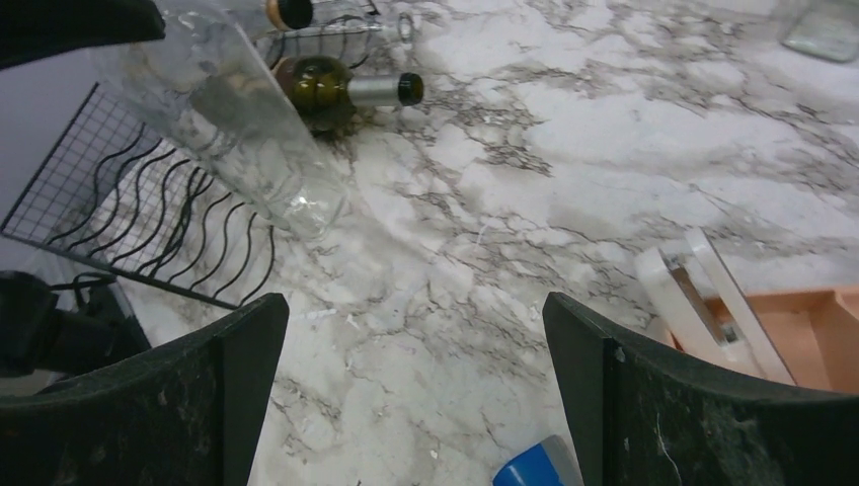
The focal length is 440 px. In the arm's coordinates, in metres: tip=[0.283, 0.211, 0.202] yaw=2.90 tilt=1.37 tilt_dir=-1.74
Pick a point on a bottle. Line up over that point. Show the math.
Bottle: pixel (326, 91)
Going straight down, the gripper lands at: (528, 390)
Offset right in the image ≈ -0.148 m
Offset up in the image ≈ 0.277 m
Image right, in the arm's axes = (cos(yaw), sin(yaw)) = (cos(2.90), sin(2.90)) = (-0.971, 0.239)
Image up, in the arm's axes = (-sin(yaw), cos(yaw)) = (-0.239, -0.971)
Move = offset right × image right + offset up × image up = -0.148 × (-0.971, 0.239) + 0.277 × (-0.239, -0.971) = (0.078, -0.304) m
Target = tip + move = (0.283, 0.211) + (0.078, -0.304) = (0.361, -0.093) m
Distance to move = √(0.078² + (-0.304)²) = 0.314 m
Lined up before the move (within 0.02 m)? 0.314 ≥ 0.02, so no
